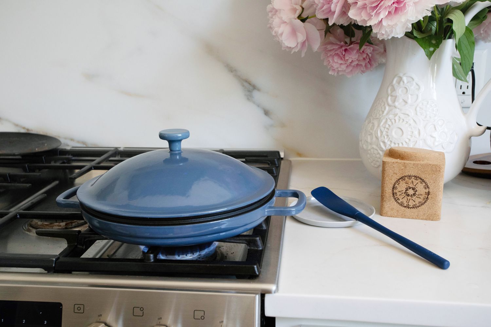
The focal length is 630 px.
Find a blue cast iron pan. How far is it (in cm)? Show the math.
Pixel: (182, 224)
Opposite edges: (58, 205), (304, 207)
Size in pixels = sqrt((304 - 58)^2 + (207 - 205)^2) = 246 px
Real size ≈ 32.8 cm
Depth = focal length * real size / size in pixels = 630 * 32.8 / 246 = 84.0 cm
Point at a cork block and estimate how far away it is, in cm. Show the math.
Pixel: (412, 182)
Opposite edges: (410, 218), (413, 147)
Size in pixels = sqrt((413 - 410)^2 + (218 - 147)^2) = 71 px
Real size ≈ 11.5 cm
Depth = focal length * real size / size in pixels = 630 * 11.5 / 71 = 102.0 cm
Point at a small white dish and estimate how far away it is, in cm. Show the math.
Pixel: (329, 215)
Opposite edges: (293, 216), (374, 211)
Size in pixels = sqrt((374 - 293)^2 + (216 - 211)^2) = 81 px
Real size ≈ 13.3 cm
Depth = focal length * real size / size in pixels = 630 * 13.3 / 81 = 103.4 cm
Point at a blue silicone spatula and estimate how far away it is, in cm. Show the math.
Pixel: (363, 218)
Opposite edges: (312, 190), (448, 266)
Size in pixels = sqrt((448 - 312)^2 + (266 - 190)^2) = 156 px
Real size ≈ 24.7 cm
Depth = focal length * real size / size in pixels = 630 * 24.7 / 156 = 99.8 cm
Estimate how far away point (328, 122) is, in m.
1.38
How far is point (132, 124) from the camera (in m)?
1.45
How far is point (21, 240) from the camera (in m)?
1.00
